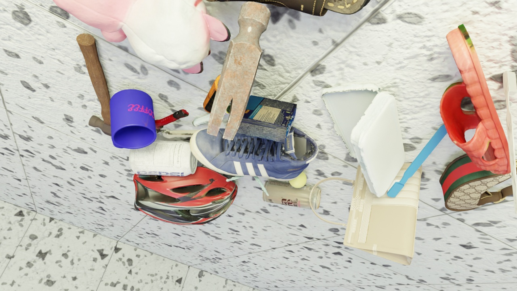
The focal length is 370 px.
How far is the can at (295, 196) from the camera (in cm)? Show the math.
Opposite edges: (263, 192), (320, 200)
Physical size across the line of sight ≈ 14.1 cm
Size in the image = √((320 − 263)² + (200 − 192)²) = 58 px
Distance = focal length × physical size ÷ size in the image = 370 × 14.1 ÷ 58 = 89.9 cm
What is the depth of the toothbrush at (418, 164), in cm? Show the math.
Opposite edges: (445, 128), (389, 197)
Physical size across the line of sight ≈ 14.9 cm
Size in the image = √((445 − 389)² + (197 − 128)²) = 89 px
Distance = focal length × physical size ÷ size in the image = 370 × 14.9 ÷ 89 = 61.9 cm
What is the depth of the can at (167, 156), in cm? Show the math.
Opposite edges: (128, 158), (197, 160)
Physical size across the line of sight ≈ 15.4 cm
Size in the image = √((197 − 128)² + (160 − 158)²) = 69 px
Distance = focal length × physical size ÷ size in the image = 370 × 15.4 ÷ 69 = 82.6 cm
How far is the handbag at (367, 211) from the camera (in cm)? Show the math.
Opposite edges: (311, 209), (417, 209)
Physical size across the line of sight ≈ 20.1 cm
Size in the image = 417 − 311 = 106 px
Distance = focal length × physical size ÷ size in the image = 370 × 20.1 ÷ 106 = 70.2 cm
